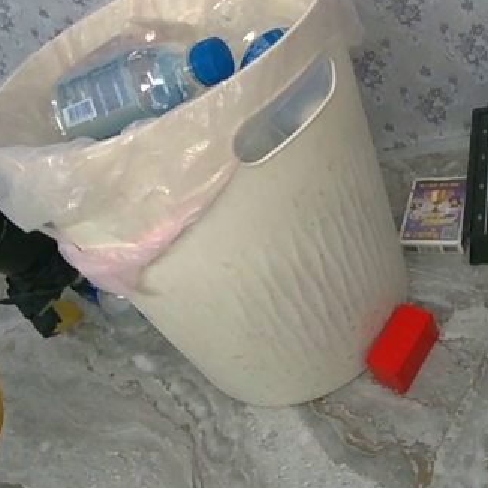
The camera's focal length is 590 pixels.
To line up with the small red block at (400, 352), the gripper must shift right.
Distance from the claw tips to the bottle at (133, 84) is estimated at 0.355 m.
Centering the tool tip on the bin at (276, 289) calls for a sideways translation of 0.003 m to the left.
The axial distance from the jaws to the small red block at (400, 352) is 0.276 m.
The camera is separated from the bin at (276, 289) by 0.392 m.
